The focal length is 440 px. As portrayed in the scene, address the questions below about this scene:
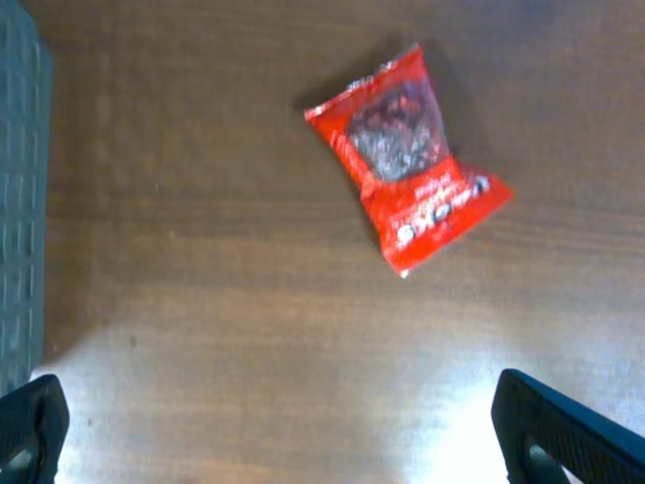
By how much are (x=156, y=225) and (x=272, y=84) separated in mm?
167

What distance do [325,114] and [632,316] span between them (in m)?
0.350

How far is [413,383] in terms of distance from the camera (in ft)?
1.396

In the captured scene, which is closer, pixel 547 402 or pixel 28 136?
pixel 547 402

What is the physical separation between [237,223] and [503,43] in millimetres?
293

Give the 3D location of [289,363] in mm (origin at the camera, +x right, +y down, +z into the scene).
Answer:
(-32, 116, 413)

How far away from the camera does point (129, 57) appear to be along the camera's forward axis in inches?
14.93

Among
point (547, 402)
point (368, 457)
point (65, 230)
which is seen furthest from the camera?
point (368, 457)

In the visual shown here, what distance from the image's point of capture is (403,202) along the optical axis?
14.99 inches

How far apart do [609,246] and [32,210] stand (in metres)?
0.526

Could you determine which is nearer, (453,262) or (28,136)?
(28,136)

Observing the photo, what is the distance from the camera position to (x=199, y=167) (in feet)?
1.286

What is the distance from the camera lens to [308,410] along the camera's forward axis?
1.372 feet

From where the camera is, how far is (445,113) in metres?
0.409

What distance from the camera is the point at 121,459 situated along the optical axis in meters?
0.405

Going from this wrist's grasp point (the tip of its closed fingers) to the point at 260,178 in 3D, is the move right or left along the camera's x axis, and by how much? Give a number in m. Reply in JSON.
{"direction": "left", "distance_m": 0.049}

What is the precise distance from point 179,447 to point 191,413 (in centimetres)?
3.6

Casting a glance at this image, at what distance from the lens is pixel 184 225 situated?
15.54 inches

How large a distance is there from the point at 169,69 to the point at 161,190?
4.31 inches

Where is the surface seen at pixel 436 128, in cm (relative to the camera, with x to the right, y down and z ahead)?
(9.3, -9.4, 37.0)

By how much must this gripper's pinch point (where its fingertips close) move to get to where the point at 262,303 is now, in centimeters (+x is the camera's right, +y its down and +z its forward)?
(-4.7, 2.3, 31.2)

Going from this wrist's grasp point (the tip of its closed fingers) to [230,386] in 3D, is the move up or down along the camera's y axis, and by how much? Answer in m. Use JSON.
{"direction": "down", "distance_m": 0.104}

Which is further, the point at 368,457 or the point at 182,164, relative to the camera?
the point at 368,457

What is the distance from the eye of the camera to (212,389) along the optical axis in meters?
0.408

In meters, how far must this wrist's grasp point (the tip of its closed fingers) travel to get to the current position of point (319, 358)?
0.330

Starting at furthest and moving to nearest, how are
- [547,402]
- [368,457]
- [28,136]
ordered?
[368,457] → [28,136] → [547,402]

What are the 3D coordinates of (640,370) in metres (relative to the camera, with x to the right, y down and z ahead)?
(0.306, 0.124, 0.445)
